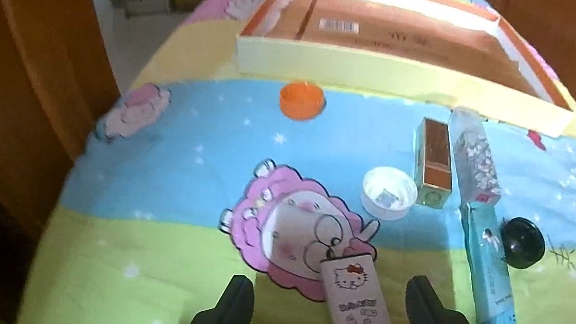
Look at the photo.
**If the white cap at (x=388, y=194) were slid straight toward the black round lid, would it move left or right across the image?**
right

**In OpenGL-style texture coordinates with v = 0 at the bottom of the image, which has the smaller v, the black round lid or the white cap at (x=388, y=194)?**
the black round lid

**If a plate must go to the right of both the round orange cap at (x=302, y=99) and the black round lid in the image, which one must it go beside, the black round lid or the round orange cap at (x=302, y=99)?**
the black round lid

